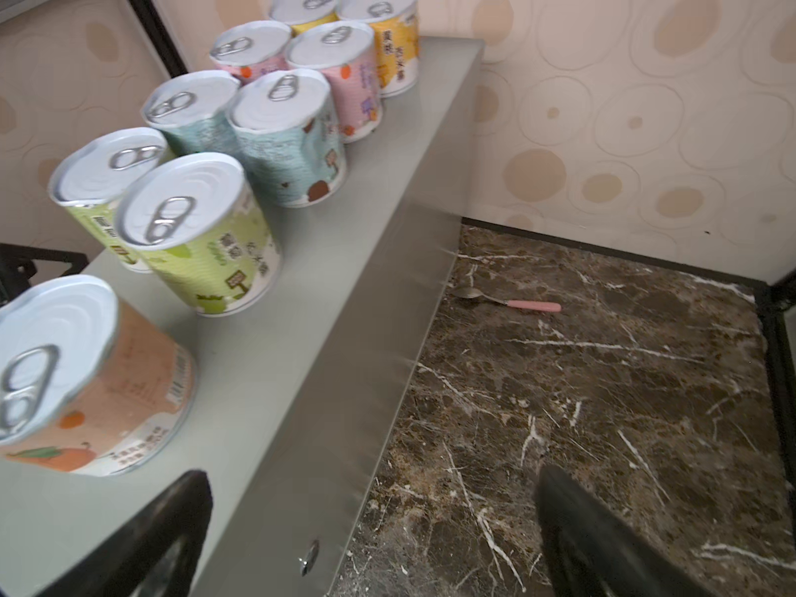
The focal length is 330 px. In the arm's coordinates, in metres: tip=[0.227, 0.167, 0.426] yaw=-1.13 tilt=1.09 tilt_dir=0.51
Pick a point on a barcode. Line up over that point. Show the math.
Barcode: pixel (176, 382)
Where the gripper would land: (414, 537)
Gap right in the picture: about -0.109 m
Gap up in the picture: about 0.055 m
Picture right, in the arm's axes = (cos(yaw), sin(yaw)) = (cos(-1.13), sin(-1.13)) = (0.427, -0.904)
Picture up, in the arm's axes = (-sin(yaw), cos(yaw)) = (0.904, 0.427)
Move = gap right * picture right + gap up * picture up = -0.109 * (0.427, -0.904) + 0.055 * (0.904, 0.427) = (0.003, 0.122) m
New position = tip + move = (0.227, 0.167) + (0.003, 0.122) = (0.230, 0.289) m
Length of the move = sqrt(0.003^2 + 0.122^2) = 0.122 m
Lined up before moving (within 0.02 m)? 0.122 >= 0.02, so no
